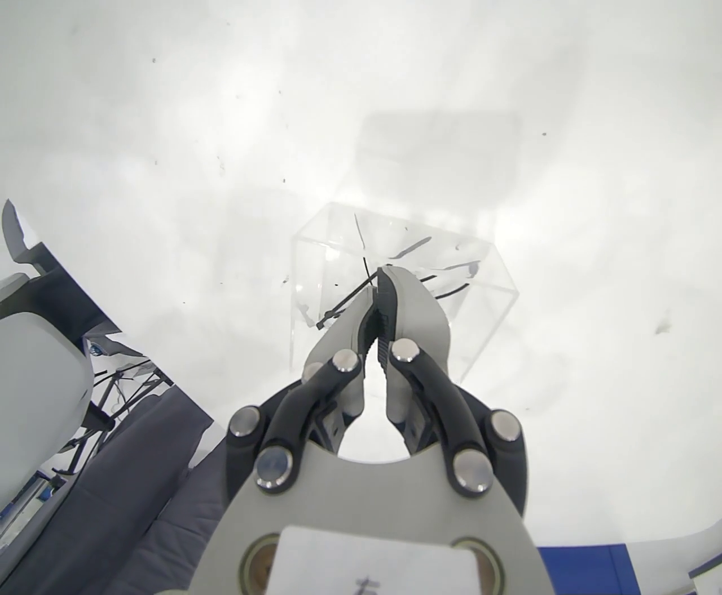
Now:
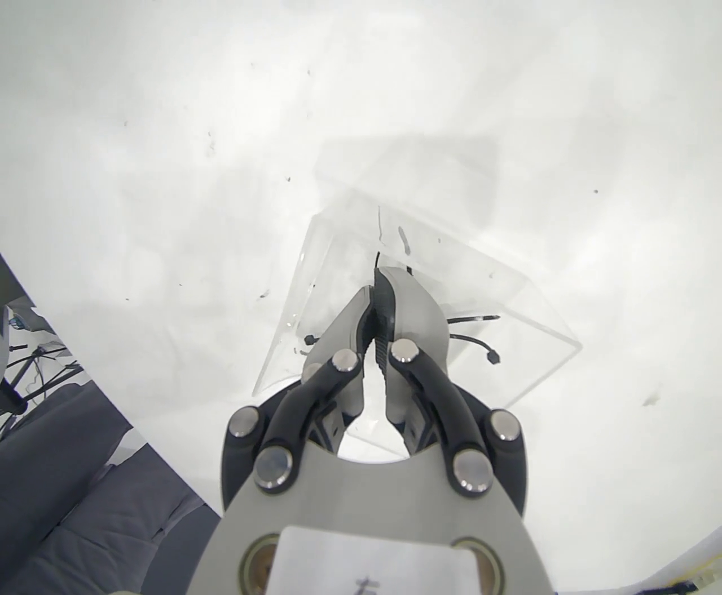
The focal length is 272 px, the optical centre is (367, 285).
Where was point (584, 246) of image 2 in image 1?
[547, 186]
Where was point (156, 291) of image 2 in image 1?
[201, 294]
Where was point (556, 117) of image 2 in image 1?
[487, 76]
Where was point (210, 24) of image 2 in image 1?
[195, 74]
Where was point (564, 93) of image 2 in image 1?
[490, 53]
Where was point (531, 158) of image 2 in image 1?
[475, 118]
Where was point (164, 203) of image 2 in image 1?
[193, 221]
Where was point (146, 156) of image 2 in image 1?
[172, 187]
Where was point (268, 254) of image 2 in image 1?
[279, 246]
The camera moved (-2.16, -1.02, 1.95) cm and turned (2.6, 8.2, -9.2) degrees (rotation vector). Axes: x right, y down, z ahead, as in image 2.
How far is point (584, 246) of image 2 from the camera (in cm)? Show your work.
In image 1: (547, 186)
Lens distortion: small
Without the rotation = (547, 186) rotated by (-2.6, -8.2, 9.2) degrees = (505, 231)
Shift in x = 505 − 584 = -79 px
Pixels from centre = 505 − 367 = 138 px
Depth = (focal length × move right − pixels from centre × move ahead) / shift = (272 × (-2.16) − 138 × 1.95) / (-79) = (-587.52 − 269.1) / (-79) = -856.62 / (-79) = 10.8 cm
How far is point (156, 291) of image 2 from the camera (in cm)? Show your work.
In image 1: (201, 294)
Lens distortion: too large to triangulate
Depth by eye ≈ 15.1 cm
